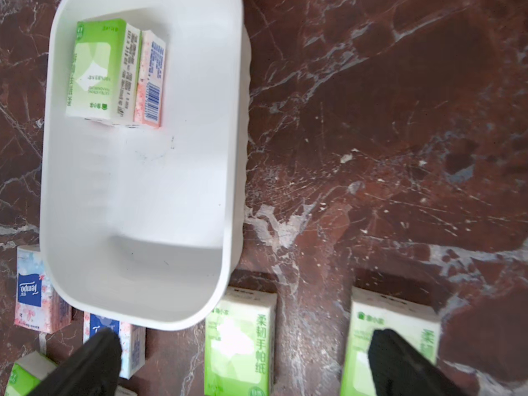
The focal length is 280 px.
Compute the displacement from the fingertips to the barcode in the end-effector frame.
Left: 0.084 metres / up: 0.032 metres / forward: 0.187 metres.
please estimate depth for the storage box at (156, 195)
0.266 metres.
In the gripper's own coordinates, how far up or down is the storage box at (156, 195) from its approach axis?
Down: 0.044 metres.
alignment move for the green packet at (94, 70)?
Left: 0.119 metres / up: 0.061 metres.
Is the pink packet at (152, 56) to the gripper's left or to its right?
Left.
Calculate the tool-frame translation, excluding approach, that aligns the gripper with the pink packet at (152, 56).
Left: 0.082 metres / up: 0.067 metres.
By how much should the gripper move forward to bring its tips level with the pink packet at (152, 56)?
0.199 metres.
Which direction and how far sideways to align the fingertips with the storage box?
Left: 0.085 metres.
